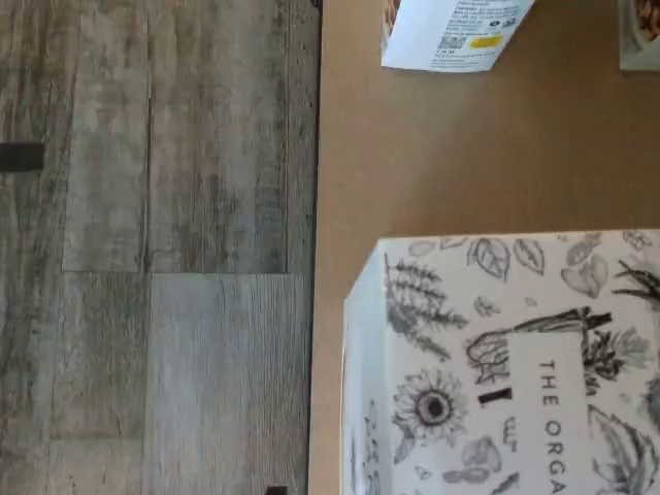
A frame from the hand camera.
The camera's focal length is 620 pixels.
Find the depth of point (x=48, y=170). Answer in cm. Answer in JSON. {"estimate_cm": 38.6}
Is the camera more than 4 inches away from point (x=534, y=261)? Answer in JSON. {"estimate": true}
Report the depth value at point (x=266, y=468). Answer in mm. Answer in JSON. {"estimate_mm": 367}
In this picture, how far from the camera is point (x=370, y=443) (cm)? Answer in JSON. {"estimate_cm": 14.9}
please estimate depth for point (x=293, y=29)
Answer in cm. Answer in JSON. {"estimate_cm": 40.8}
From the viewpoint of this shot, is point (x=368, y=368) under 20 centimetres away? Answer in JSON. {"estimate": true}
